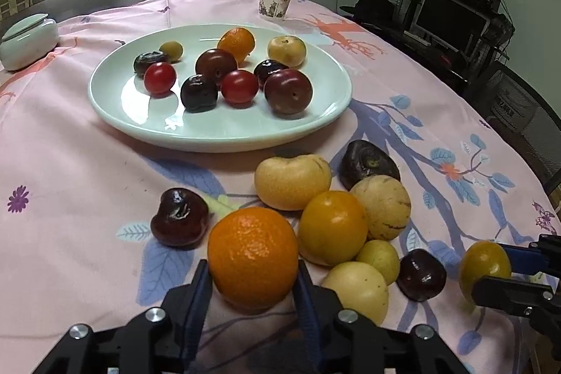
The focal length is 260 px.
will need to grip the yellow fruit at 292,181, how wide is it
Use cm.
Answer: about 3.0 cm
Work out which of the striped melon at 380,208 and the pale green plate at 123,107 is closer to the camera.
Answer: the striped melon
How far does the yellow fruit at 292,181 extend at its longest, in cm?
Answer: about 4.4 cm
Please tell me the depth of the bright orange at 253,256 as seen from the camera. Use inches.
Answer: about 3.9 in
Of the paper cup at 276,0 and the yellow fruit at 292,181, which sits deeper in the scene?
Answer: the paper cup
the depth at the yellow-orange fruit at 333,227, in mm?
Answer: about 118 mm
